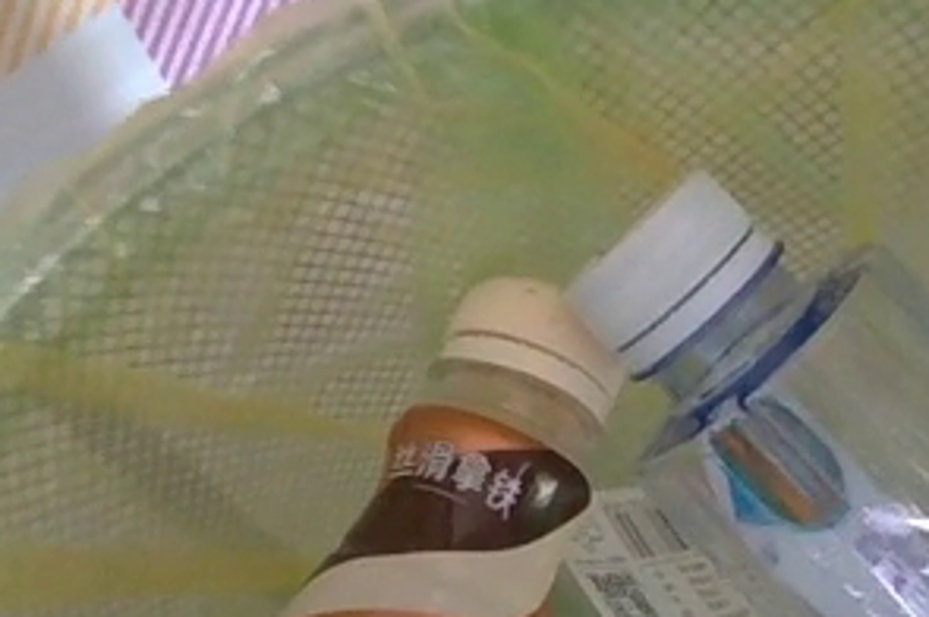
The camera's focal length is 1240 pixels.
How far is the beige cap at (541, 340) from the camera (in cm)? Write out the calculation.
Physical size ~ 3.2 cm
Endpoints: (457, 306), (623, 374)
Size in pixels = sqrt((623 - 457)**2 + (374 - 306)**2) = 179 px
Depth = focal length * physical size / size in pixels = 1240 * 3.2 / 179 = 22.2 cm
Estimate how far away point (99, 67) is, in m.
0.476
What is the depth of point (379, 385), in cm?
23.5
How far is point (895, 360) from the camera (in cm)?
21.5
